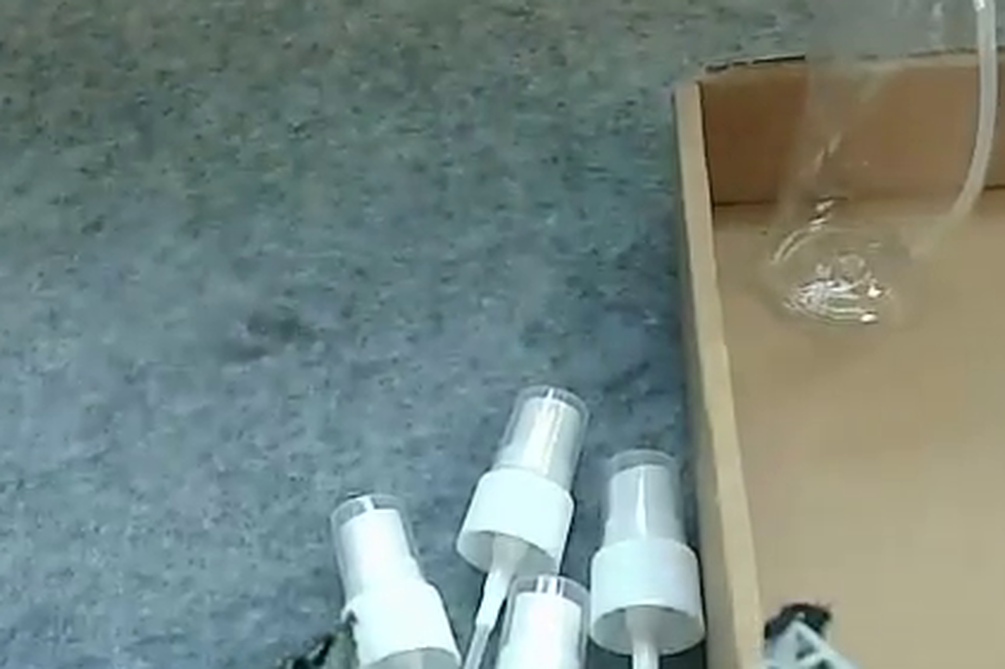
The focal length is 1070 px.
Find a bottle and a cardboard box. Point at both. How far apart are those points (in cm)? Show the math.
Bottle: at (896, 129), depth ≈ 22.2 cm
Cardboard box: at (906, 479), depth ≈ 23.6 cm
Gap in the image plane ≈ 7.2 cm
Depth gap = 23.6 − 22.2 = 1.4 cm
Distance = √(gap in the image plane² + depth gap²) = √(7.2² + 1.4²) = 7.3 cm
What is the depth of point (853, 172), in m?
0.239
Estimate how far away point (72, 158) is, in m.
0.337
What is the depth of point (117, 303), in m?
0.303
